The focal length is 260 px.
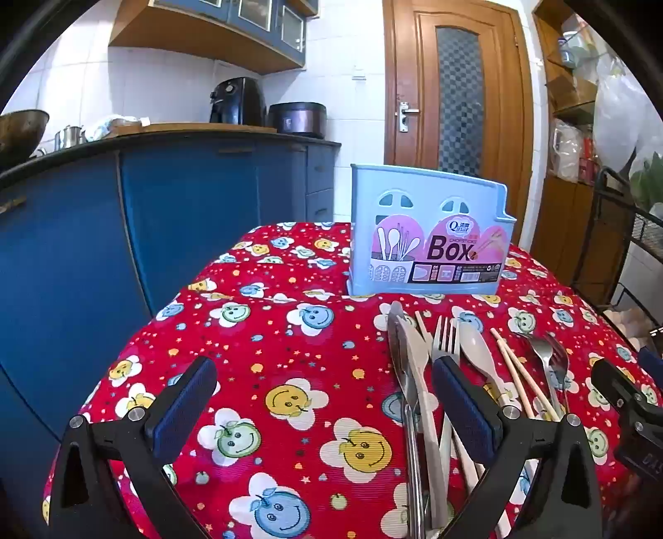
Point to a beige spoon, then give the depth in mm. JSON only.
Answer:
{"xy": [477, 344], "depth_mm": 182}

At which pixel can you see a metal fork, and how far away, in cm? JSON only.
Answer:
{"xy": [446, 336], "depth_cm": 19.0}

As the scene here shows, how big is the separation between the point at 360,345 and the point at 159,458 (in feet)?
0.55

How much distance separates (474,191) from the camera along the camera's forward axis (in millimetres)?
205

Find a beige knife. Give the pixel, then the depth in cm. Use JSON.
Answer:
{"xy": [419, 373], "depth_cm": 15.7}

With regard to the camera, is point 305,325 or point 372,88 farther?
point 372,88

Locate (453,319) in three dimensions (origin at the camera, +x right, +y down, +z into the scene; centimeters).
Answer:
(12.0, 3.3, 22.0)

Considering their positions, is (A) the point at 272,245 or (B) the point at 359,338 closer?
(B) the point at 359,338

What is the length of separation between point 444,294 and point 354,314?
0.341ft

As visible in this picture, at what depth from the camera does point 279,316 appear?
22.0 cm

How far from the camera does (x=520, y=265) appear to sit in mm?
363

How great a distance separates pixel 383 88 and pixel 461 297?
1403mm

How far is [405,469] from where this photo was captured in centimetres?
10.6

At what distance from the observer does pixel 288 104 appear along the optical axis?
102.1 centimetres

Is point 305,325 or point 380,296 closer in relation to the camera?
point 305,325

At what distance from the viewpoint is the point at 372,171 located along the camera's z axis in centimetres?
20.7

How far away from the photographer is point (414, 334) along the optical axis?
197 mm

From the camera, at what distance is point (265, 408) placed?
0.14 meters

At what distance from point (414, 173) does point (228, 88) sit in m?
0.99

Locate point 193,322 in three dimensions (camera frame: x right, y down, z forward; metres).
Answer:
(-0.122, 0.035, 0.211)
